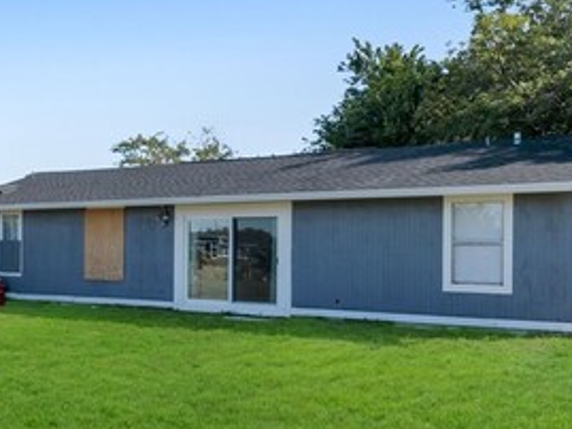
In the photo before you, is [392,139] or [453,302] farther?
[392,139]

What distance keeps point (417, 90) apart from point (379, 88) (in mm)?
1199

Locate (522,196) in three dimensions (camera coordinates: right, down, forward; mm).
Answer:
(3722, -269, 11756)

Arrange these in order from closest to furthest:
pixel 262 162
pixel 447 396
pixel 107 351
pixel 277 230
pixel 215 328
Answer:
pixel 447 396 → pixel 107 351 → pixel 215 328 → pixel 277 230 → pixel 262 162

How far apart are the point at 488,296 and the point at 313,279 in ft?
10.1

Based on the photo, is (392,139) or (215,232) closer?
(215,232)

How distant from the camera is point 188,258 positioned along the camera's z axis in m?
14.3

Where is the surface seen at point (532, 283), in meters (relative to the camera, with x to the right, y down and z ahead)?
(3.86, 1.12, 11.62)

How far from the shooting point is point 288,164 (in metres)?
15.5

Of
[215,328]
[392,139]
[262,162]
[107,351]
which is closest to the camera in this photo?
[107,351]

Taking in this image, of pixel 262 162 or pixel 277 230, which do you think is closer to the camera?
pixel 277 230

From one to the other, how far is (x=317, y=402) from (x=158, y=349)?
335 cm

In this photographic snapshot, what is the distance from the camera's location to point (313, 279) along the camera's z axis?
43.4 feet

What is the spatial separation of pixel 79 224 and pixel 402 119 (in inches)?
423

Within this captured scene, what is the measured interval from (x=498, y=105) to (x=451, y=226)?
7.14m

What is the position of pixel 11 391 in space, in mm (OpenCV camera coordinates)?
(-2603, 1685, 6373)

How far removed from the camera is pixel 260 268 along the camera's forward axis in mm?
13765

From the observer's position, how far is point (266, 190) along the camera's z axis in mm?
13482

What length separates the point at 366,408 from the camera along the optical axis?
6.11m

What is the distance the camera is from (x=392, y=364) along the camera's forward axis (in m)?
8.23

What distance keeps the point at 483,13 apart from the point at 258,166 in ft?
32.7

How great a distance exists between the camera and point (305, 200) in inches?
520

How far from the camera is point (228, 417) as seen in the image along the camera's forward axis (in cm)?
576
